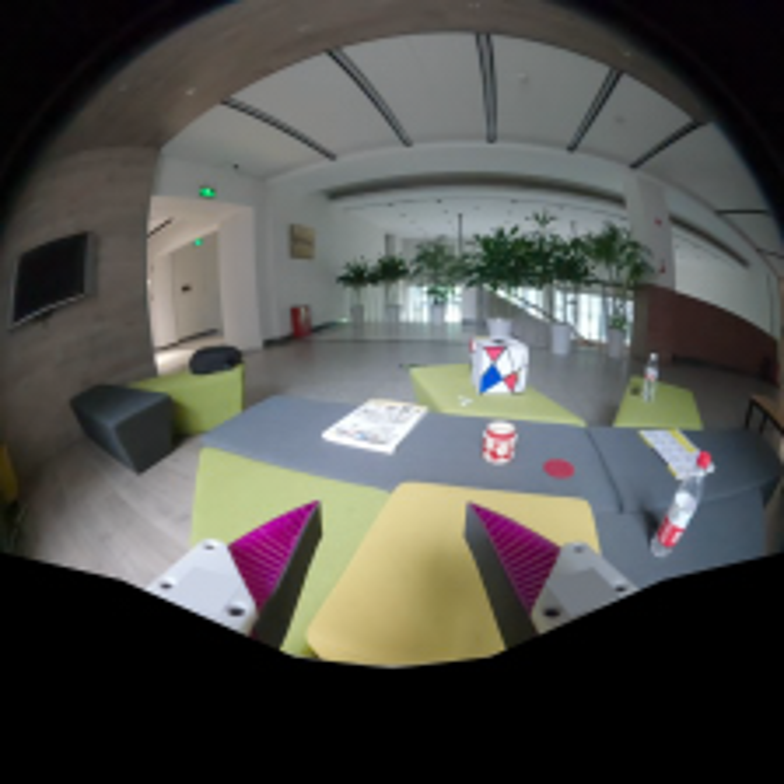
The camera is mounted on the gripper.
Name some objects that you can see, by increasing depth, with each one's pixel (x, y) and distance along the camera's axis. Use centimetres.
- red round coaster: [554, 467], 72.6 cm
- red and white mug: [498, 439], 75.4 cm
- white magazine: [379, 425], 101.0 cm
- white patterned box: [498, 365], 122.9 cm
- black bag: [211, 358], 180.2 cm
- green potted plant: [617, 253], 292.2 cm
- green potted plant: [565, 264], 330.9 cm
- green potted plant: [495, 257], 346.5 cm
- framed picture: [302, 239], 521.2 cm
- green potted plant: [435, 267], 591.5 cm
- green potted plant: [390, 271], 616.0 cm
- green potted plant: [355, 278], 639.7 cm

